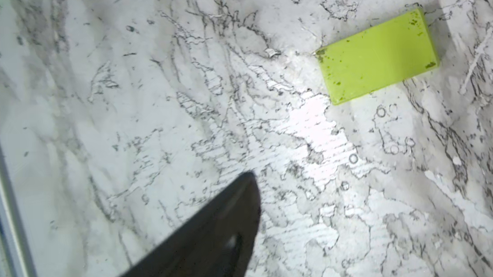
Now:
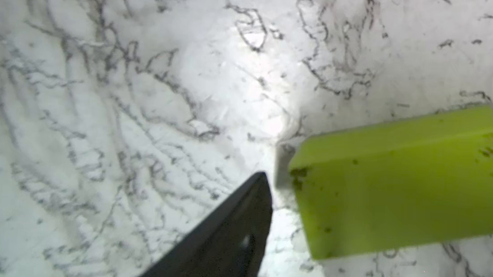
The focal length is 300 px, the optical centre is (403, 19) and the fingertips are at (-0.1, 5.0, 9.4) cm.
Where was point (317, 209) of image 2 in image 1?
[332, 72]
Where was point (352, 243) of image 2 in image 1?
[352, 90]
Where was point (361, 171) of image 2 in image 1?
[351, 45]
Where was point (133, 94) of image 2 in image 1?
[236, 39]
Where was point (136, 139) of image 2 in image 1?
[238, 65]
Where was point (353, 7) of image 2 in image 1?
out of view
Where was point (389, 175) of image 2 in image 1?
[365, 45]
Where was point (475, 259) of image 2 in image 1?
[432, 109]
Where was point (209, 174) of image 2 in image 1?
[277, 79]
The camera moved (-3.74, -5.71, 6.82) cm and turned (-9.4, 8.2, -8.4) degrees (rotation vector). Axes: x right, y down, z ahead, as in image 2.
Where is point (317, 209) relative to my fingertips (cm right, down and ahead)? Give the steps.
Match in image 1: (332, 72)
Lens distortion: small
Corrected for the turn = (332, 72) rotated by (9.4, -8.2, 8.4) degrees = (282, 9)
Parallax in y = 9 − 209 = -200 px
Pixels from centre = 9 − 19 = -10 px
Depth = (focal length × move down − pixels from centre × move ahead) ÷ parallax = (300 × (-5.71) − (-10) × 6.82) ÷ (-200) = (-1713 − (-68.2)) ÷ (-200) = -1644.8 ÷ (-200) = 8.2 cm
Right of the camera ≈ -2.3 cm
Down from the camera ≈ 4.9 cm
From the fingertips = (right, down, depth) − fingertips = (-2.3, 4.9, 8.2) − (-0.1, 5.0, 9.4) = (-2.2, -0.1, -1.2) cm
Is that point where the fingertips would close? maybe
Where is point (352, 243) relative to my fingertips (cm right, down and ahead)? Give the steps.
Match in image 1: (352, 90)
Lens distortion: small
Corrected for the turn = (352, 90) rotated by (9.4, -8.2, 8.4) degrees = (302, 30)
Parallax in y = 30 − 243 = -213 px
Pixels from centre = 30 − 19 = 11 px
Depth = (focal length × move down − pixels from centre × move ahead) ÷ parallax = (300 × (-5.71) − 11 × 6.82) ÷ (-213) = (-1713 − 75.02) ÷ (-213) = -1788.02 ÷ (-213) = 8.4 cm
Right of the camera ≈ -1.4 cm
Down from the camera ≈ 5.9 cm
From the fingertips = (right, down, depth) − fingertips = (-1.4, 5.9, 8.4) − (-0.1, 5.0, 9.4) = (-1.3, 0.9, -1.0) cm
Is that point where the fingertips would close? yes
